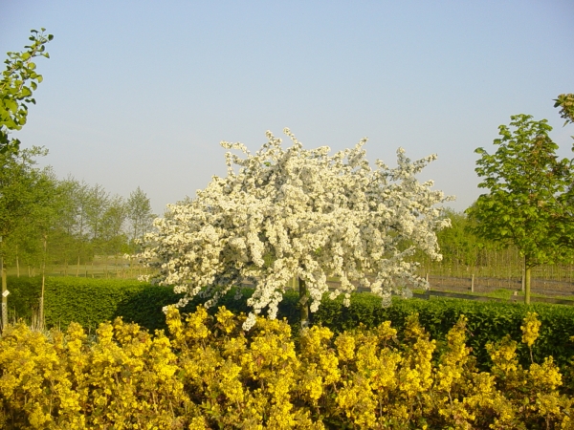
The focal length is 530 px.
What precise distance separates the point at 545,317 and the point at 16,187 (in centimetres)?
1349

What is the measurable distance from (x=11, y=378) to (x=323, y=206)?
526 cm

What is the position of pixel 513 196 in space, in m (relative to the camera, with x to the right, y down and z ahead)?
(5.62, -0.46, 13.26)

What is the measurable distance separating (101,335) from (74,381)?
0.72 metres

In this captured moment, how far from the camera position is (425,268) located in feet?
104

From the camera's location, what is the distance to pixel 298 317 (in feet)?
33.9

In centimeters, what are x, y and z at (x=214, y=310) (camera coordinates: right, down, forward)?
(-154, 203, 1137)

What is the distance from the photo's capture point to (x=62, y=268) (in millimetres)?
24359

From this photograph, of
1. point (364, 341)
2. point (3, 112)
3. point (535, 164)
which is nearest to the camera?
point (3, 112)

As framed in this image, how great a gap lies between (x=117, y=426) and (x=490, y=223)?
11.1 metres

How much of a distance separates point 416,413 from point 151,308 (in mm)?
8845

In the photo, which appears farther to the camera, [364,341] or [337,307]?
[337,307]

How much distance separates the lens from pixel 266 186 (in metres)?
9.03

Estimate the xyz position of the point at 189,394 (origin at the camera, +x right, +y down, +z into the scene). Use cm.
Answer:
(-119, 219, 653)

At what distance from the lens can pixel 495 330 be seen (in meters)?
8.43

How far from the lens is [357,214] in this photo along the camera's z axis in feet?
28.9

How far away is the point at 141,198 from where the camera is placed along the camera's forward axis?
30.2m

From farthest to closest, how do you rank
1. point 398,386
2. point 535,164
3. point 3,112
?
1. point 535,164
2. point 398,386
3. point 3,112

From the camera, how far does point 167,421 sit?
17.9 feet

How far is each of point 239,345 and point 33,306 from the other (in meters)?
13.2

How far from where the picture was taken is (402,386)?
226 inches

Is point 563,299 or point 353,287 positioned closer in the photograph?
point 353,287
